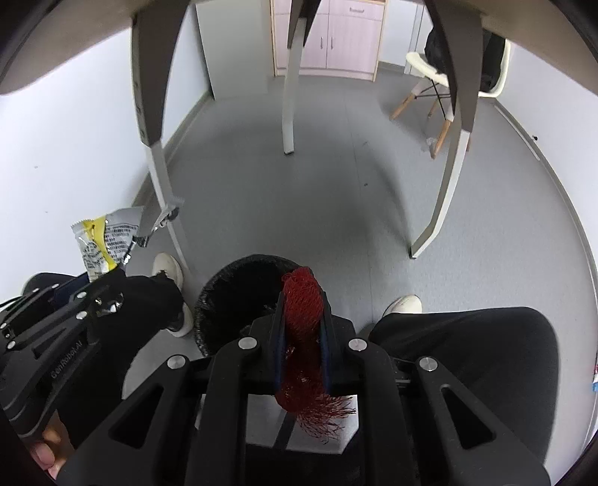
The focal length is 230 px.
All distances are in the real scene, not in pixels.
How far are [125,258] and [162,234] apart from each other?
2.563 feet

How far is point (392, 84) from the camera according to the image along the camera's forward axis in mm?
1456

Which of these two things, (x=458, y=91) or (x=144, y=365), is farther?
(x=144, y=365)

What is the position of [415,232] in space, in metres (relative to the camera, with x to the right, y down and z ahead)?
(0.406, -0.043, 0.779)

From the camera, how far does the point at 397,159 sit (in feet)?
3.178

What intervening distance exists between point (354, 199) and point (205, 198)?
588 mm

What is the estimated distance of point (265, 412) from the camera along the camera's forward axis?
0.509 meters

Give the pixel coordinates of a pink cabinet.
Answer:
(336, 33)

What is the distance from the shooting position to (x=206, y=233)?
780 mm

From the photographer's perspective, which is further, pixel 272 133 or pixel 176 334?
pixel 272 133

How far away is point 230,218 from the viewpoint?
808mm

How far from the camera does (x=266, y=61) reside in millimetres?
1096

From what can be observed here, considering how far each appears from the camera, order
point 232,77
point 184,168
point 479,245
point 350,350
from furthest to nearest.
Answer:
point 232,77, point 184,168, point 479,245, point 350,350

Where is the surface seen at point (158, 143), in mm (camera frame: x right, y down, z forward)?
(-222, -153, 274)

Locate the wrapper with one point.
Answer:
[104, 239]

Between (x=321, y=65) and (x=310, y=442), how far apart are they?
2131 mm

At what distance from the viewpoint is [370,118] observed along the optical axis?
3.728ft

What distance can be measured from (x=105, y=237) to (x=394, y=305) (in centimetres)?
67.8

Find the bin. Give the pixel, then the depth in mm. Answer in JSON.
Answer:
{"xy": [239, 283], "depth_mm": 486}

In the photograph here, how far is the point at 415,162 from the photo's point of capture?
38.03 inches
